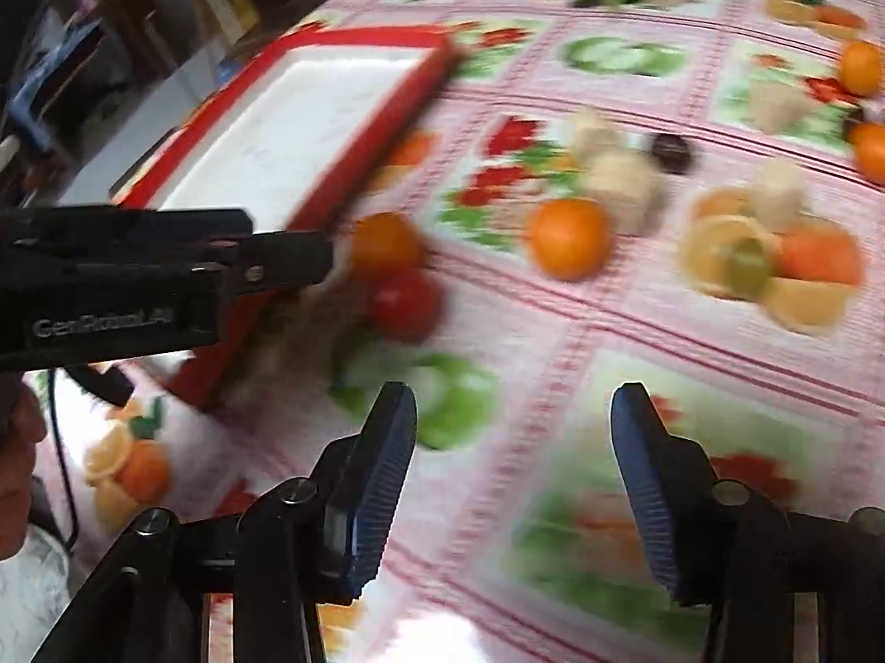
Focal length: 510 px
From the camera's spot, on which side of the tangerine near (568, 232) should I tell someone to look for the red cherry tomato near (408, 299), left or right?
Answer:
left
If some code reports x(the red cherry tomato near (408, 299)) > x(the tangerine near (568, 232)) for this photo, which way across the image, right or left, does its x-axis run?
Answer:
left
